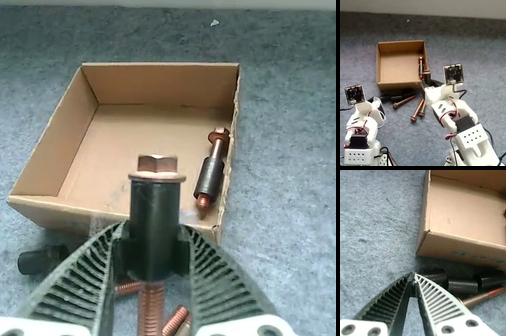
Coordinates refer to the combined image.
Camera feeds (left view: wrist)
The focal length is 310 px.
Q: Judge whether the held sleeve located at <153, 207> lies more than 0.18 metres away from the camera. Return a boolean.
A: false
Q: Of the two, the surface at <202, 88> and the held bolt located at <155, 167>, which is closest to the camera?
A: held bolt located at <155, 167>
Q: What's the distance from my viewpoint to the surface at <127, 135>? In m, please. Leave out the unit.
A: 0.31
Q: Say the depth of the surface at <184, 270>. In m, please. Leave out the unit.
A: 0.11
Q: I want to know how far the surface at <12, 275> is from the camera. In m, please. Leave out the unit.
A: 0.26
Q: Need depth of the surface at <201, 44> from the camera. In m, please. Leave out the unit.
A: 0.37
